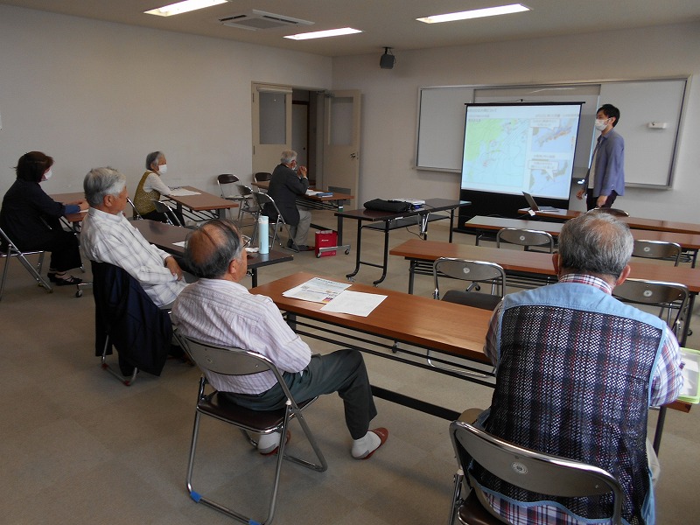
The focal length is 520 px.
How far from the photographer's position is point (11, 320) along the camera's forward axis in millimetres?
3807

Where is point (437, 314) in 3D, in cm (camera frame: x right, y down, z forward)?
(35, 21, 210)

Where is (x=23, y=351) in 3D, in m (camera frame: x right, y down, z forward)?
(-2.07, 0.56, 3.30)

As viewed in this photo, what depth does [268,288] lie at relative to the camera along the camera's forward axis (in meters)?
2.43

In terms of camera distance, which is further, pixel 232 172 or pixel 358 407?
pixel 232 172

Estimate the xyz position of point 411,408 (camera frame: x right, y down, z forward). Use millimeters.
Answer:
(289, 681, 2443)

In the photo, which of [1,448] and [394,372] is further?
[394,372]

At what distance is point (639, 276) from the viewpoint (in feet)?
9.42

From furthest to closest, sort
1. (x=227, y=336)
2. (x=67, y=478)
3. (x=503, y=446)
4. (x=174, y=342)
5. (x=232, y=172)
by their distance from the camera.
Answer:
(x=232, y=172) → (x=174, y=342) → (x=67, y=478) → (x=227, y=336) → (x=503, y=446)

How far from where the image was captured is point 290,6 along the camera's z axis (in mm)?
5508

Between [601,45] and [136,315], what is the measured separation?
6371 mm

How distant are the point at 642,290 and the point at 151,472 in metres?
2.43

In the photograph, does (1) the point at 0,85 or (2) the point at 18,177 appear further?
(1) the point at 0,85

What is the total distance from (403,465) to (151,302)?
1.50 metres

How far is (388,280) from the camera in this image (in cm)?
509

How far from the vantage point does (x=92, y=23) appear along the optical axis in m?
6.40

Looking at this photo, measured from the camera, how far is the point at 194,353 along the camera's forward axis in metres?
1.77

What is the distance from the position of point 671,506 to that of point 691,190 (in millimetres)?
5354

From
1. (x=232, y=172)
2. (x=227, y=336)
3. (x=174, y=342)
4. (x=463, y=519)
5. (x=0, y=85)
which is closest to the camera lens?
(x=463, y=519)

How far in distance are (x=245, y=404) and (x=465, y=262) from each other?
1504 mm

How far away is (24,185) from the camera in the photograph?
13.6 feet

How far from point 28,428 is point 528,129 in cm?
652

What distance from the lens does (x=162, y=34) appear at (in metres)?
7.05
